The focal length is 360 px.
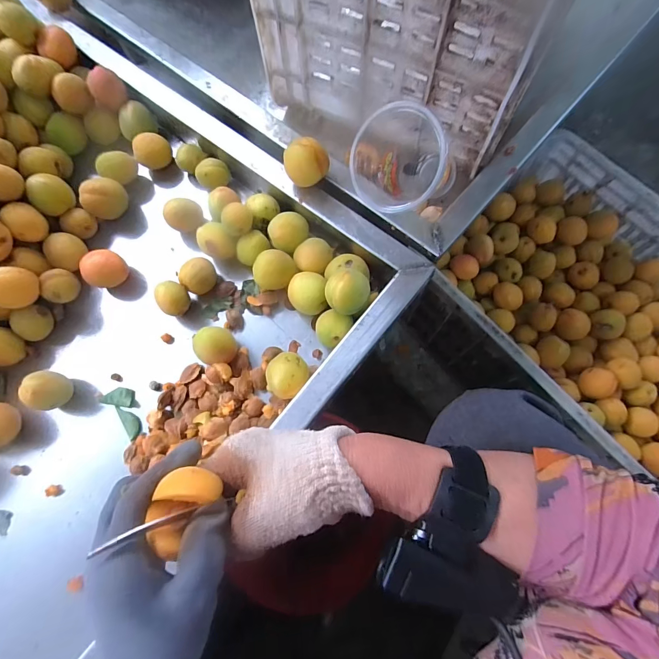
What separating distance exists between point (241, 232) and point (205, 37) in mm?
365

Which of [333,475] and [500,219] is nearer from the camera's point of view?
[333,475]

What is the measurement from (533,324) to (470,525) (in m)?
0.44

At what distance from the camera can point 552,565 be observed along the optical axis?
0.21 metres

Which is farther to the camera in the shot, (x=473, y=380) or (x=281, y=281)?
(x=473, y=380)

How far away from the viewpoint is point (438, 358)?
2.436ft

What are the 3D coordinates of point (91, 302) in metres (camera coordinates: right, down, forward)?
(-0.279, -0.031, 0.427)

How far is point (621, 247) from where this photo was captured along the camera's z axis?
0.58 meters

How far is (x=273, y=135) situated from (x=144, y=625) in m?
0.43

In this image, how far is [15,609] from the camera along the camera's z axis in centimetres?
33.3

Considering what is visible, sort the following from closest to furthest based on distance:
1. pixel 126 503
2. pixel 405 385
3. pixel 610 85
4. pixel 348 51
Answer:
1. pixel 126 503
2. pixel 348 51
3. pixel 405 385
4. pixel 610 85

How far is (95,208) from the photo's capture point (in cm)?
41.3

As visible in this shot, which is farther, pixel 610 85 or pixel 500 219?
pixel 610 85

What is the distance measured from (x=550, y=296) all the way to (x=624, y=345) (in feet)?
0.40

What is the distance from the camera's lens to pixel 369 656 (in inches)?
23.50

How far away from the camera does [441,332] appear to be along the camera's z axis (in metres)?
0.67

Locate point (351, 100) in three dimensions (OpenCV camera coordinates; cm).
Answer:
(2.4, -25.8, 41.0)

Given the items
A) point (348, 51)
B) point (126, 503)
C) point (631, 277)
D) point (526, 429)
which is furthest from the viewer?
point (631, 277)

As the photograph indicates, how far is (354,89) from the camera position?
0.40 metres

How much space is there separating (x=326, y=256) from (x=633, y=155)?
91.5 centimetres

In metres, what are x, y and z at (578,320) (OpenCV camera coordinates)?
(0.374, -0.013, 0.548)

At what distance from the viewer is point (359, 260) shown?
0.38 meters

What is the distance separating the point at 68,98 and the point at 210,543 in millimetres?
512
